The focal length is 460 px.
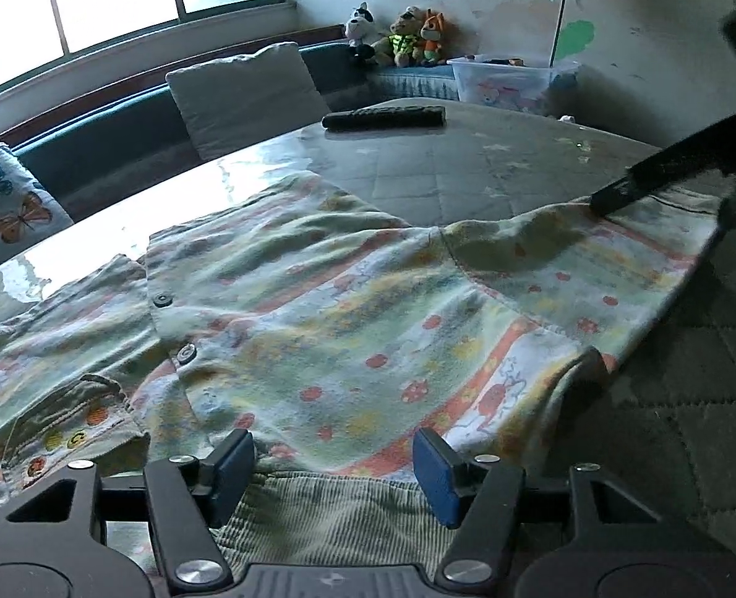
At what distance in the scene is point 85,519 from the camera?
6.4 cm

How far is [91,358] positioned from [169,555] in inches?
9.17

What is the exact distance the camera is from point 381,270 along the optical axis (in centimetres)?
26.8

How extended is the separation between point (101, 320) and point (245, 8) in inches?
111.41

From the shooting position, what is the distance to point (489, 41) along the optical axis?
1.656m

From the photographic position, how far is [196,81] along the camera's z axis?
158.7 cm

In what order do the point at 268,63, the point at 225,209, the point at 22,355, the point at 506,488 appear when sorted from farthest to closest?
the point at 268,63, the point at 225,209, the point at 22,355, the point at 506,488

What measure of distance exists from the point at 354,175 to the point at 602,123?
142.4 centimetres

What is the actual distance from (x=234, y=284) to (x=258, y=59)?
1746 mm

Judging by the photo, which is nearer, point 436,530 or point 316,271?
point 436,530

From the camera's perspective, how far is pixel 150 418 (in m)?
0.198

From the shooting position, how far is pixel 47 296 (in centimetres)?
32.0

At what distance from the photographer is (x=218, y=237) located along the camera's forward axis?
13.48 inches

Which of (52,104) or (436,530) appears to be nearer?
(436,530)

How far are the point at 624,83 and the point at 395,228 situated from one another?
1509mm

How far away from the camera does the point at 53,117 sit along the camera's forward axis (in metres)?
1.637

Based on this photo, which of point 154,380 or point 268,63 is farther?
point 268,63

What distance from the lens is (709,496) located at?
13.0 centimetres

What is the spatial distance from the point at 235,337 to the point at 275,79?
1.791m

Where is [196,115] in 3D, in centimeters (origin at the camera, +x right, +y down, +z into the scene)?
(-66.4, -73.5, 162.9)

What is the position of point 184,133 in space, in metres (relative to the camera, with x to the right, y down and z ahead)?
(-0.738, -0.689, 1.689)

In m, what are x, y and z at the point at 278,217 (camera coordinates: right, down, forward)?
(-0.069, -0.064, 0.350)

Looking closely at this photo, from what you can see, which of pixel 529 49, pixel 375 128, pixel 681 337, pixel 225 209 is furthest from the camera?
pixel 529 49
